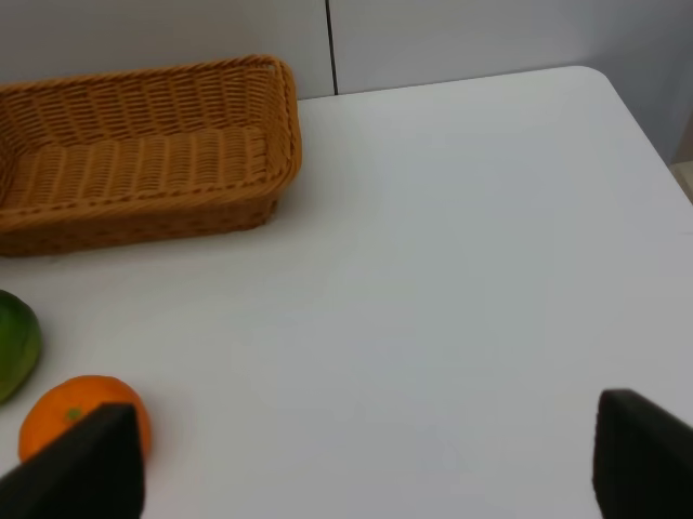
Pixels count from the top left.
Input: Distance the end effector must still advance to come level with the green fruit? (in inches)
Output: 11.3
Input: sideways move needed to align with the orange? (in inches) Positive means left.
Output: +6.0
Input: After going 4 inches forward, am I still short of the orange? Yes or no?
Output: yes
Input: Should you shift left or right to be lined up with the green fruit?
Output: left
